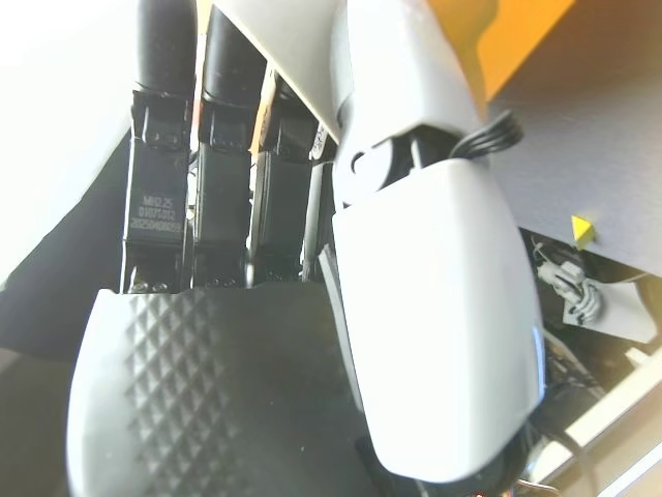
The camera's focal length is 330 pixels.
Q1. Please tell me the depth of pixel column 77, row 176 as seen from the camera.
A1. 476 millimetres

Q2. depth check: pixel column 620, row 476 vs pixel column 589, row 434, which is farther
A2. pixel column 589, row 434

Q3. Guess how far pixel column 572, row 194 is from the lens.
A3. 401 millimetres

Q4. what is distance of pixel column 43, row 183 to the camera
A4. 466 millimetres

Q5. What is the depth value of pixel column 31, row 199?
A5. 470 millimetres

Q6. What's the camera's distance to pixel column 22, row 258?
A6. 504 millimetres

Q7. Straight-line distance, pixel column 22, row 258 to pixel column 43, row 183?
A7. 136 millimetres

